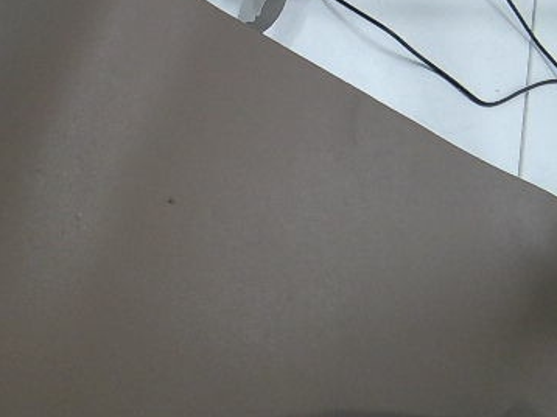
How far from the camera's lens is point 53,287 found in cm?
28.7

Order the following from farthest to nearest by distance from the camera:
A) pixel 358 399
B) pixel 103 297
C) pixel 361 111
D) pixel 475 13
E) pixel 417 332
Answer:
1. pixel 475 13
2. pixel 361 111
3. pixel 417 332
4. pixel 358 399
5. pixel 103 297

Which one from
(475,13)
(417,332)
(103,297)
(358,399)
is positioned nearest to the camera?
(103,297)

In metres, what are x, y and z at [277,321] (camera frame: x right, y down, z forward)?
(-0.001, 0.051, 0.332)

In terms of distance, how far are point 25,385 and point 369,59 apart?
0.397 m

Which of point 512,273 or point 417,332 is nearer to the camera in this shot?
point 417,332

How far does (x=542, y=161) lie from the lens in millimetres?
635

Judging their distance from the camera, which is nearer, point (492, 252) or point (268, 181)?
point (268, 181)

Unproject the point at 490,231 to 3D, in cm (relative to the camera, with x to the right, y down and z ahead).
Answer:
(11.9, 1.2, 41.8)

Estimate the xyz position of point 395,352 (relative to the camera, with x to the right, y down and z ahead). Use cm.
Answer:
(5.6, 7.0, 35.8)

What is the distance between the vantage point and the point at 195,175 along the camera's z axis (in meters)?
0.337

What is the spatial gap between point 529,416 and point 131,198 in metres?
0.233

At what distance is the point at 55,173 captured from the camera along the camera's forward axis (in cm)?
30.3

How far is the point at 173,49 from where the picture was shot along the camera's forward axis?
0.356 metres

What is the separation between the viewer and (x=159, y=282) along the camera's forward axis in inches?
12.22

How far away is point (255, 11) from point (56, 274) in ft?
0.972

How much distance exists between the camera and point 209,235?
1.083ft

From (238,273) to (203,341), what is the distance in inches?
1.45

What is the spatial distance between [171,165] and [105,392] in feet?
0.351

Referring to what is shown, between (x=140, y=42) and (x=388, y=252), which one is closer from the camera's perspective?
(x=140, y=42)

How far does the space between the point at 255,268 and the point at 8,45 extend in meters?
0.150

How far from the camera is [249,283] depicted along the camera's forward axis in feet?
1.088

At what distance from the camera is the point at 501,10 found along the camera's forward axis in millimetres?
686
